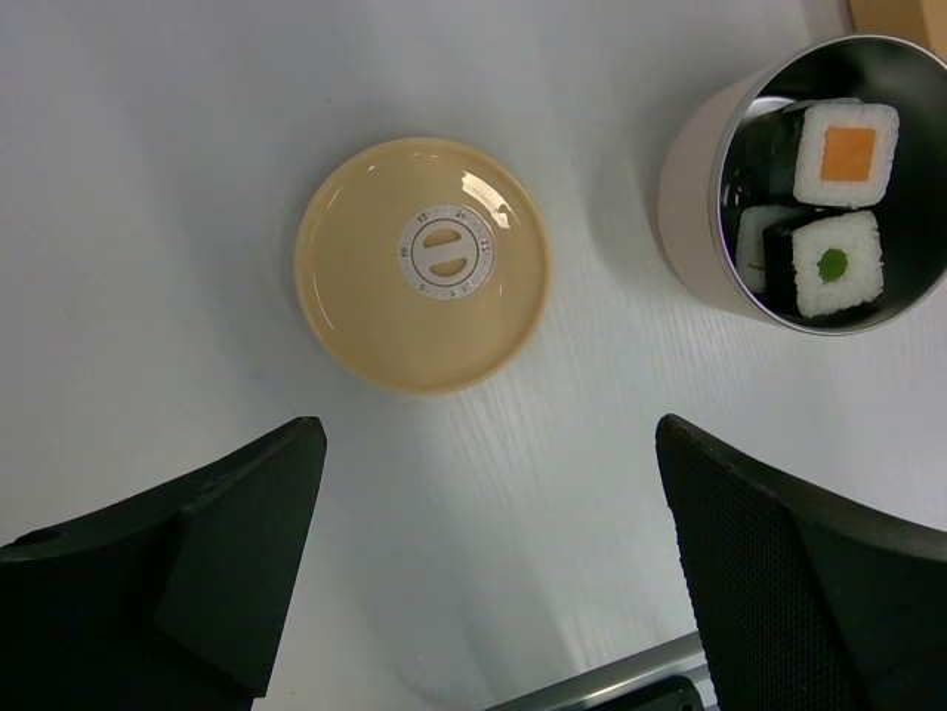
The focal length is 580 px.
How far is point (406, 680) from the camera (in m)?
0.32
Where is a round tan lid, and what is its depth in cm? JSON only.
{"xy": [425, 265], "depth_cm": 26.3}
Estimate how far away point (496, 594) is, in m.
0.31
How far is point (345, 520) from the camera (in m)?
0.29
